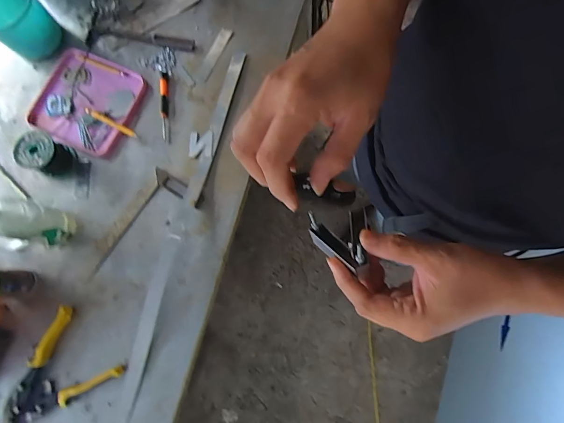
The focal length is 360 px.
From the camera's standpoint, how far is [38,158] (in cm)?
66.4

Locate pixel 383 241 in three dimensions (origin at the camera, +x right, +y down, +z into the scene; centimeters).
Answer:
(8.1, 2.4, 27.8)

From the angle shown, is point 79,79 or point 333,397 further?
point 333,397

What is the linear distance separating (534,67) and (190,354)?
0.65m

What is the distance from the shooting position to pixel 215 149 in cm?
70.1

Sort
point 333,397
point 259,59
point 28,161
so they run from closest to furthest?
point 28,161 < point 259,59 < point 333,397

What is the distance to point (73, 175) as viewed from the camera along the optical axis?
71.8cm

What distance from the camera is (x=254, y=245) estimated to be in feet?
4.74

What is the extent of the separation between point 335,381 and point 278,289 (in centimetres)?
39.1

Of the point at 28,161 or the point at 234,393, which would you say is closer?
the point at 28,161

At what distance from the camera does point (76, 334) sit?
0.66 meters

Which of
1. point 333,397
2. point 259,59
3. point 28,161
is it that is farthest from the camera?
point 333,397

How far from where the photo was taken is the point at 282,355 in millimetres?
1331

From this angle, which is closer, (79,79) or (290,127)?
(290,127)

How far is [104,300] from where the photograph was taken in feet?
2.19

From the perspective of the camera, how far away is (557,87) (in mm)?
303

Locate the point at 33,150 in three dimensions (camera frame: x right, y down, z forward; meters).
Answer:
(-0.438, -0.108, 0.665)

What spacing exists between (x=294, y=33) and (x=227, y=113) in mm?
219

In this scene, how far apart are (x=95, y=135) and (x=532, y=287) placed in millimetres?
754

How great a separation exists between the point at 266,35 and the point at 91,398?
0.76 meters

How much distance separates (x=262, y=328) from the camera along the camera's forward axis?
1368 mm

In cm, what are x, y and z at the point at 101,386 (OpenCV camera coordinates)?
(-31.0, 30.4, 64.1)

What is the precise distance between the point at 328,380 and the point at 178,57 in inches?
45.36
